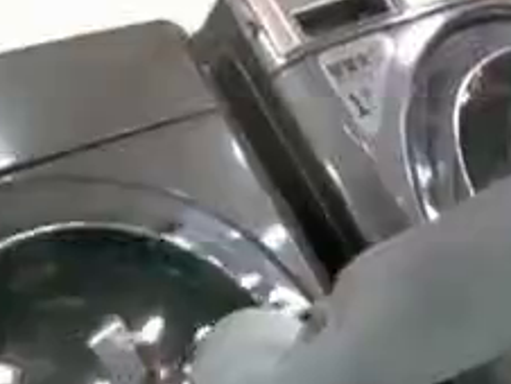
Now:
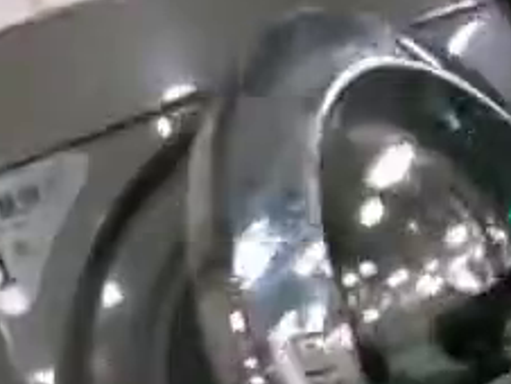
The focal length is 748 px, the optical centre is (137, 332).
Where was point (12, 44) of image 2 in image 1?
out of view
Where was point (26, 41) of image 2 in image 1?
out of view
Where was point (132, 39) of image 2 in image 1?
out of view
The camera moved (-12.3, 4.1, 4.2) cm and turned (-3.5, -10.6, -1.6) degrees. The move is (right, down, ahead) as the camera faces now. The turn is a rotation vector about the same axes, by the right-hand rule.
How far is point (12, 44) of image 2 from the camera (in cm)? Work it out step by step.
Same point in image 1: out of view, so can't triangulate
Estimated depth ≈ 69.7 cm
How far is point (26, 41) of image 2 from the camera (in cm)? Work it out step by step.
Same point in image 1: out of view, so can't triangulate
Estimated depth ≈ 70.1 cm
